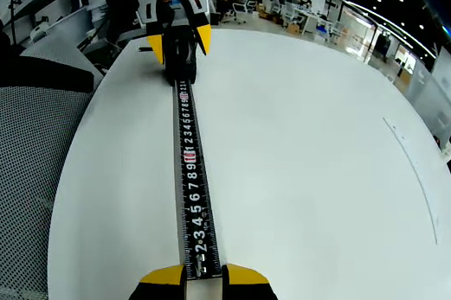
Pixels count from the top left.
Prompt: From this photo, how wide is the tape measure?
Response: My estimate is 24 mm.

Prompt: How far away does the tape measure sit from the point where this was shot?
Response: I'd say 119 mm.

